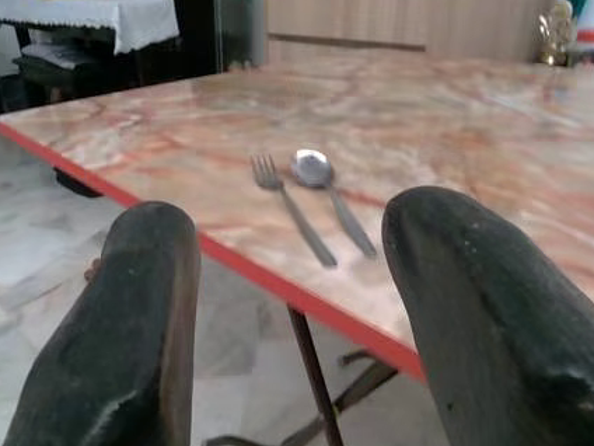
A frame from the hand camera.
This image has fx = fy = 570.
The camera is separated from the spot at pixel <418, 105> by 82.1 cm.
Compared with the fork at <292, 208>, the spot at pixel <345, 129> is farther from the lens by 21.9 cm.
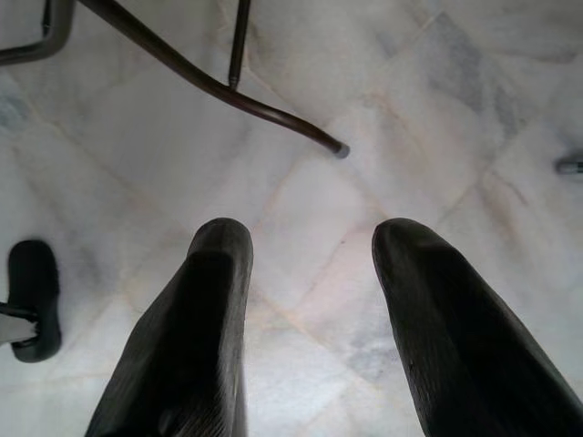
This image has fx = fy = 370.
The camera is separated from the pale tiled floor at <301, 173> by 64.9 cm.
